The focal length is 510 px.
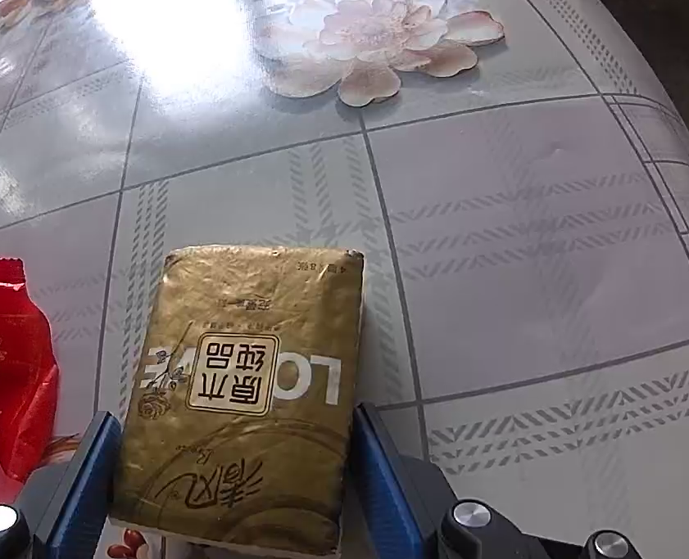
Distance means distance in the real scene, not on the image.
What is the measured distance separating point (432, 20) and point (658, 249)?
0.139 m

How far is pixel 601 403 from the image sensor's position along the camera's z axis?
0.396 feet

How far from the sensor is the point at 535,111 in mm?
172

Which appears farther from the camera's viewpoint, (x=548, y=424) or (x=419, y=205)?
(x=419, y=205)

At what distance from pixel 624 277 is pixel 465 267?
0.051 m

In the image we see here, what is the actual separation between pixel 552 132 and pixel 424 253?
0.232 ft

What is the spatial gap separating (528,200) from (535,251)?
1.9cm

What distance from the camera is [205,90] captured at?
8.17 inches

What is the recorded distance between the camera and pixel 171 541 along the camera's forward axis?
0.118m

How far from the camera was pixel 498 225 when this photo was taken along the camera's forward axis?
15.2 cm

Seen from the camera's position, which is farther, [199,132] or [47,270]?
[199,132]

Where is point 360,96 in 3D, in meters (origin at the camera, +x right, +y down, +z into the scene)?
(0.008, -0.071, 0.189)

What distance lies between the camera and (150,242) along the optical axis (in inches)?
6.69

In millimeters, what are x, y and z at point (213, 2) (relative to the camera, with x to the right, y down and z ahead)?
(-66, -158, 249)

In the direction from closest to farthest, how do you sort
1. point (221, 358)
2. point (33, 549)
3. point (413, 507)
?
point (33, 549)
point (413, 507)
point (221, 358)

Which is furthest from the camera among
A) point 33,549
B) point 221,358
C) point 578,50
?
point 578,50

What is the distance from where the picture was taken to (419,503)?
8.4 centimetres

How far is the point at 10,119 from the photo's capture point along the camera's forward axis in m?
0.235

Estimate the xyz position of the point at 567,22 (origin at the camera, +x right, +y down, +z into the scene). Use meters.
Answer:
(0.111, -0.117, 0.198)

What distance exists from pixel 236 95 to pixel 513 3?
0.463ft

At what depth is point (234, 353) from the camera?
0.110m

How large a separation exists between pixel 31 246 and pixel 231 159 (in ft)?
0.304

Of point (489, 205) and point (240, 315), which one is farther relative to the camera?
point (489, 205)
